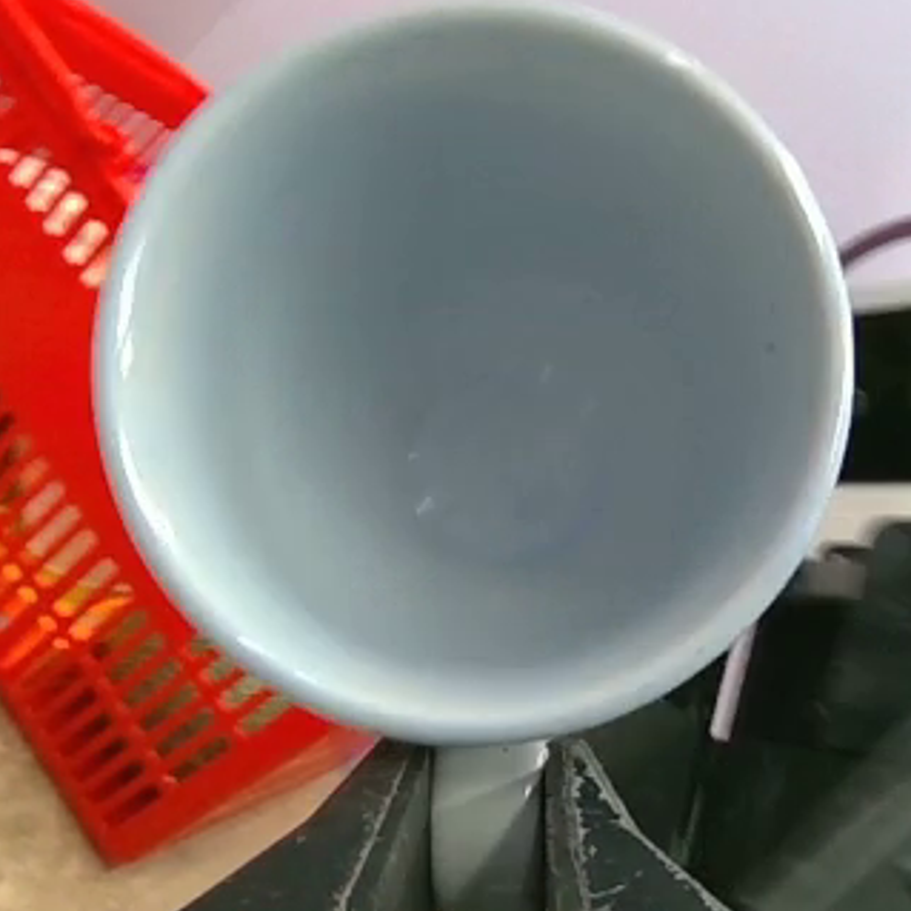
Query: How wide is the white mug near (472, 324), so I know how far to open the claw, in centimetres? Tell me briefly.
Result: From the image, the width of the white mug near (472, 324) is estimated at 8.4 cm.
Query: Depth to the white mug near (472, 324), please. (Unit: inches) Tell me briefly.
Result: Seen from the camera, the white mug near (472, 324) lies at a depth of 6.1 in.
